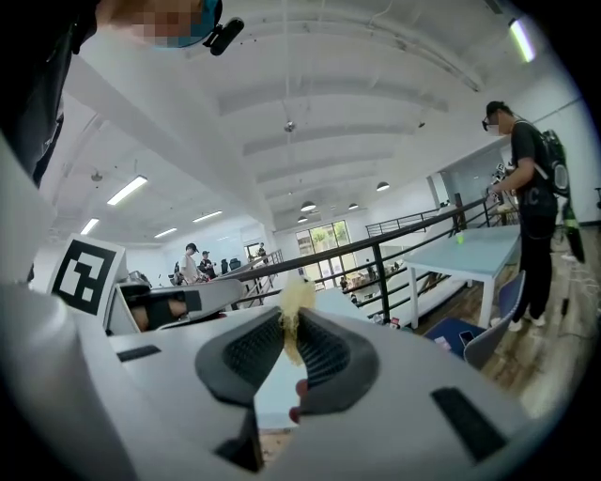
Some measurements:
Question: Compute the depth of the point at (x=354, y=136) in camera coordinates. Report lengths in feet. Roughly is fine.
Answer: ~11 feet

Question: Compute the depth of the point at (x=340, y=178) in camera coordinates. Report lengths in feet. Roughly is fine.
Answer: ~19 feet

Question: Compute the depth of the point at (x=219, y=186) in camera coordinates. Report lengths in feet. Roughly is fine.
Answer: ~6 feet

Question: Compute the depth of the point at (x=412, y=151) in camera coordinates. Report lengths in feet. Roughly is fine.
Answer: ~12 feet

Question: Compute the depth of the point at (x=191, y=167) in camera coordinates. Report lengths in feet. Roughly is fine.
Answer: ~4 feet

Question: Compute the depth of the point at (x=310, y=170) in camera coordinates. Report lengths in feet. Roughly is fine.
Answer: ~15 feet

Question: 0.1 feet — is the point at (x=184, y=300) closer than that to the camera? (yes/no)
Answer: no

